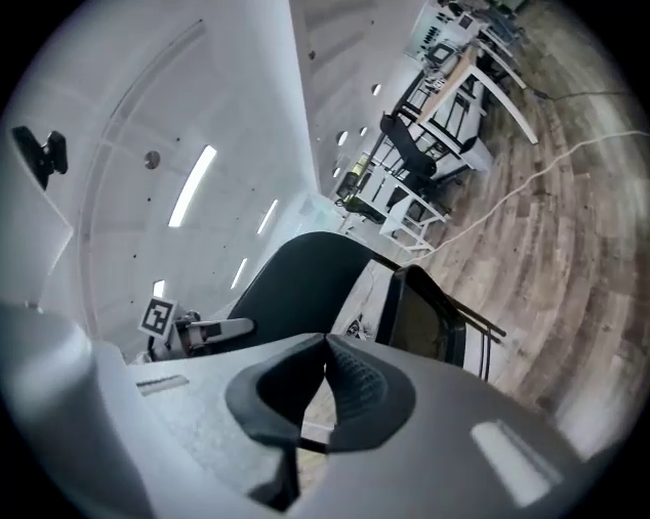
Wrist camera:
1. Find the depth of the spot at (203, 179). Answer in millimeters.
2529 mm, roughly.
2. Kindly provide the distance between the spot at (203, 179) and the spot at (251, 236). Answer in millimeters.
Just about 3101 mm.
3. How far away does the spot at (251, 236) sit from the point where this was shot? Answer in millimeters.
Depth: 5510 mm.
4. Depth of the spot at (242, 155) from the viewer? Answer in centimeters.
That's 310.7 cm.
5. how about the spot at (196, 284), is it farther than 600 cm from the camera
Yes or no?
no
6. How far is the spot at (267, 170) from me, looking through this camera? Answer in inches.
About 174.4 in from the camera.
